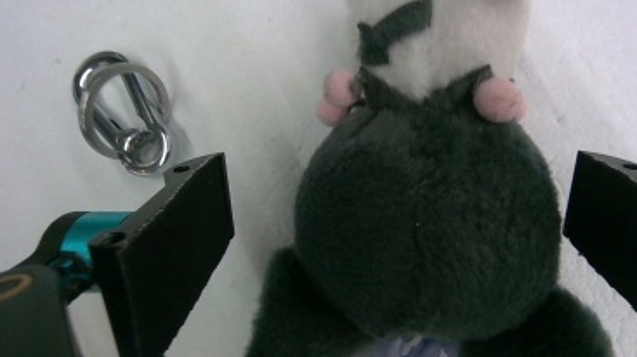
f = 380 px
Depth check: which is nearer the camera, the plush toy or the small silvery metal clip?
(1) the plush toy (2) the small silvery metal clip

1

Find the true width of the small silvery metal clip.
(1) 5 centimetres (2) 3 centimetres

2

